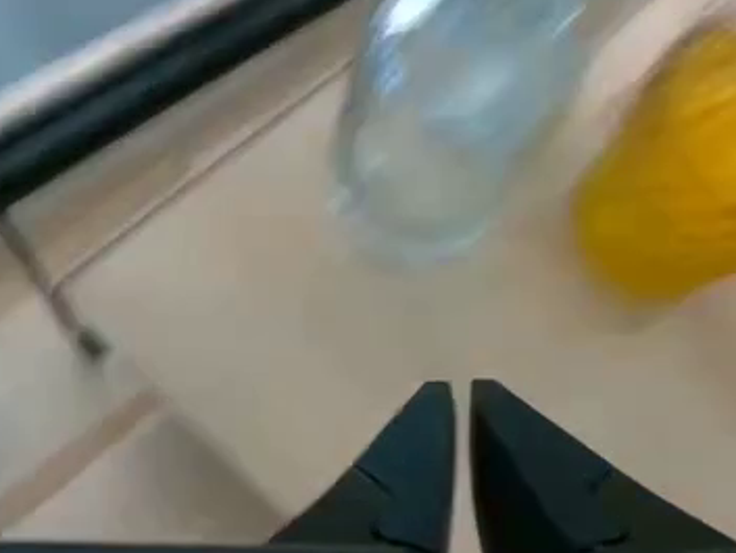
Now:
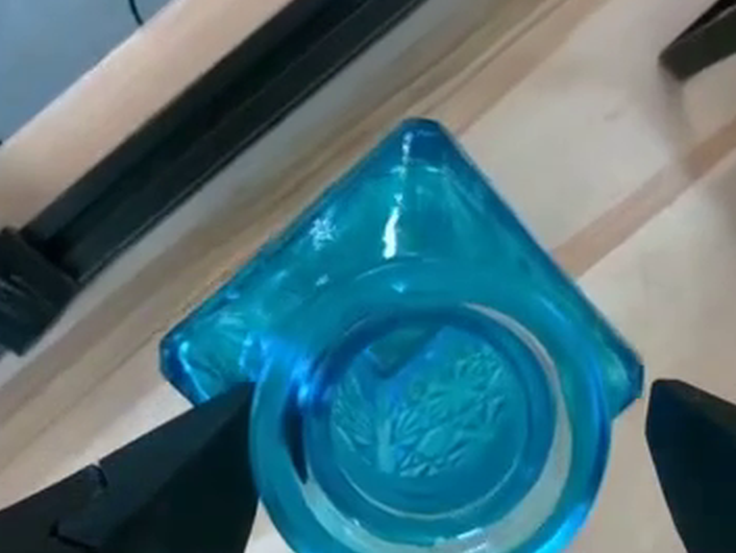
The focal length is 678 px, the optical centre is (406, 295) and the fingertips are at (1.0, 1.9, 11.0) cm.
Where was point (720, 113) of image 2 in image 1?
[127, 389]
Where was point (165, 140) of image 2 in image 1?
out of view
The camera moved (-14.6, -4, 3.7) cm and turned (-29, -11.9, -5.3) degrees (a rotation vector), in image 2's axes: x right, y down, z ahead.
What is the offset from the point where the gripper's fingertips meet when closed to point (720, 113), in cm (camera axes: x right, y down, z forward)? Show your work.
In image 1: (127, 389)
Lens distortion: small
Without the rotation = (127, 389) rotated by (29, 11.9, 5.3) degrees = (279, 17)
Disparity in x = 279 − 720 = -441 px
Pixels from centre = 279 − 406 = -127 px
Depth = (focal length × move right − pixels from centre × move ahead) ÷ disparity = (678 × (-14.6) − (-127) × 3.7) ÷ (-441) = (-9898.8 − (-469.9)) ÷ (-441) = -9428.9 ÷ (-441) = 21.4 cm
Right of the camera = (x − centre x) × depth ÷ focal length = (720 − 406) × 21.4 ÷ 678 = 9.9 cm
Down from the camera = (y − centre y) × depth ÷ focal length = (113 − 295) × 21.4 ÷ 678 = -5.7 cm
Offset = (right, down, depth) − fingertips = (9.9, -5.7, 21.4) − (1.0, 1.9, 11.0) = (8.9, -7.6, 10.4) cm
Between the fingers? no
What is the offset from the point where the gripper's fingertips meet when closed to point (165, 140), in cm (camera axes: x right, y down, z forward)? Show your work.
In image 1: out of view, so can't triangulate
Depth by eye ≈ 18.4 cm
Right of the camera = (x − centre x) × depth ÷ focal length = (165 − 406) × 18.4 ÷ 678 = -6.5 cm
Down from the camera = (y − centre y) × depth ÷ focal length = (140 − 295) × 18.4 ÷ 678 = -4.2 cm
Offset = (right, down, depth) − fingertips = (-6.5, -4.2, 18.4) − (1.0, 1.9, 11.0) = (-7.5, -6.1, 7.4) cm
Between the fingers? no
